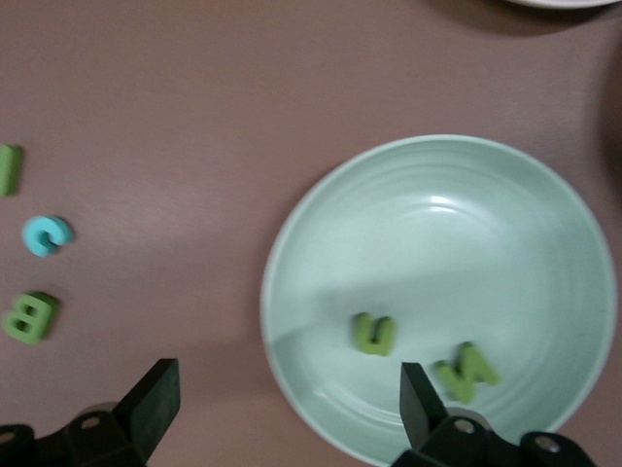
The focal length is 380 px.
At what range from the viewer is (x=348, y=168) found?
20.3cm

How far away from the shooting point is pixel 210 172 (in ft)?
0.766

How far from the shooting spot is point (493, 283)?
0.756 ft

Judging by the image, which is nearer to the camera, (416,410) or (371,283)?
(416,410)

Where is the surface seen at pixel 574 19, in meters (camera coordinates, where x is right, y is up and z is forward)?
(0.152, 0.127, 0.219)

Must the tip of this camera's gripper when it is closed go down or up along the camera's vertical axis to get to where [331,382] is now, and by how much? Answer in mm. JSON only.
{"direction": "down", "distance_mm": 28}

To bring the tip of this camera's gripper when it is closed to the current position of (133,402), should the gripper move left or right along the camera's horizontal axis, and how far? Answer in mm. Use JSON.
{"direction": "left", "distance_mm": 46}

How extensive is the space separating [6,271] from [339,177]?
22.5 cm

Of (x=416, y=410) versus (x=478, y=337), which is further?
(x=478, y=337)

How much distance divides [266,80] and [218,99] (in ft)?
0.105

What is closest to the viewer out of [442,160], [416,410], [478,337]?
[416,410]

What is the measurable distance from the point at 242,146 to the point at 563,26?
0.663 feet

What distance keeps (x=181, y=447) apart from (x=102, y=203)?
170 mm

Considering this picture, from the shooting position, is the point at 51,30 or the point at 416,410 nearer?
the point at 416,410

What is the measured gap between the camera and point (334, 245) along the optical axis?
22.8 centimetres

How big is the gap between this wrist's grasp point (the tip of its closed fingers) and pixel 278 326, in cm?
5.7

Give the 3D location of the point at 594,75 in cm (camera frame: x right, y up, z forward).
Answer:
(16.6, 9.6, 22.2)

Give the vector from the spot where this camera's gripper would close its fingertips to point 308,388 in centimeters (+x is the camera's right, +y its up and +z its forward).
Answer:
(0.7, -2.9, 6.2)

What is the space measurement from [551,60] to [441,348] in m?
0.185

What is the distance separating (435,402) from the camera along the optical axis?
0.389 ft

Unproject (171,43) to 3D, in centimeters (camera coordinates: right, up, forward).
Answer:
(-8.6, 11.7, 22.6)

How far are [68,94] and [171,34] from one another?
0.074 meters

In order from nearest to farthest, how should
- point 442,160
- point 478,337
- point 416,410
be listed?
1. point 416,410
2. point 442,160
3. point 478,337

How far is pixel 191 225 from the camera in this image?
9.33 inches

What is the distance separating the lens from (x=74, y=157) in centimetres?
23.5

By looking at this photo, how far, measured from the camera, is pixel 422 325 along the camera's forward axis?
235mm

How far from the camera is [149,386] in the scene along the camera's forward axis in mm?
126
